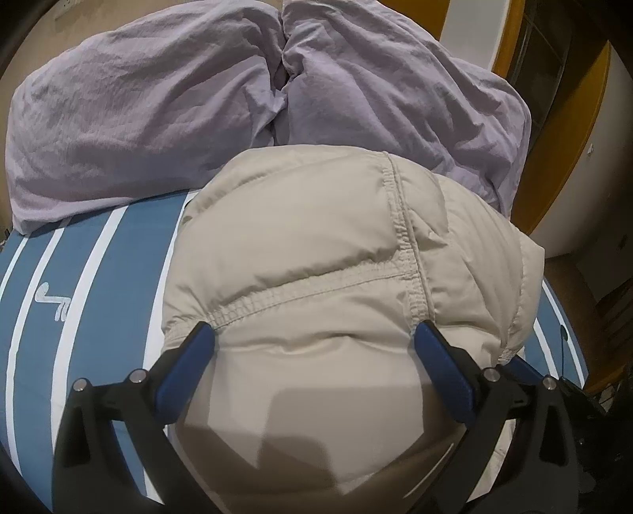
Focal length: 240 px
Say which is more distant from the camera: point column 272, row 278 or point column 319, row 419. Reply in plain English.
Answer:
Point column 272, row 278 is farther.
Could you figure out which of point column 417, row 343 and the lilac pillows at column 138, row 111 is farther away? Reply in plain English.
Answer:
Looks like the lilac pillows at column 138, row 111.
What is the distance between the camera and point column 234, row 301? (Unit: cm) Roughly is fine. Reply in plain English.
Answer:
12 centimeters.
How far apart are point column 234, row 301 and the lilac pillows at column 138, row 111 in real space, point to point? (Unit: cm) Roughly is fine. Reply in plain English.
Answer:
It's about 32 centimeters.
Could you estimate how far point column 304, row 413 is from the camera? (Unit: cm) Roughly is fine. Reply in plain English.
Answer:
Roughly 9 centimeters from the viewpoint.
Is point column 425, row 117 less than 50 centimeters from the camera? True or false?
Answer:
true
